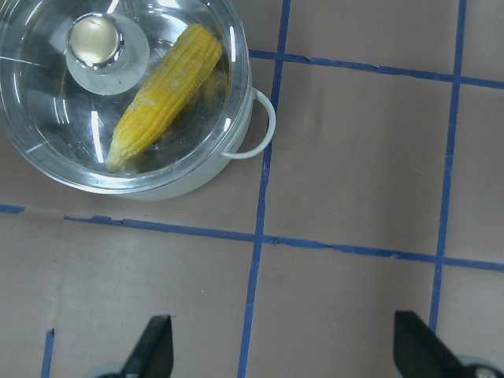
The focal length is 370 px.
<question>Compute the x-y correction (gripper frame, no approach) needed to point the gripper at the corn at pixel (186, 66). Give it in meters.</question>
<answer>0.082 meters to the left / 0.159 meters up</answer>
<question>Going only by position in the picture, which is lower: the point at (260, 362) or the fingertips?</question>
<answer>the point at (260, 362)</answer>
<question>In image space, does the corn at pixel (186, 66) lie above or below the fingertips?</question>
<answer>above</answer>
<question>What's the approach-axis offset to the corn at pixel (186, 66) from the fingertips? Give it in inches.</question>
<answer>9.2 inches</answer>
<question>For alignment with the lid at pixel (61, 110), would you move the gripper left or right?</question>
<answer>left</answer>
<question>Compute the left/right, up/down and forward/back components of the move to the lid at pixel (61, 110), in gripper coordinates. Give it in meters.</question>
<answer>0.221 meters to the left / 0.116 meters up / 0.251 meters forward</answer>
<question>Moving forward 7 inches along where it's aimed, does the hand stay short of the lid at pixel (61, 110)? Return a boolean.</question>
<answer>true</answer>
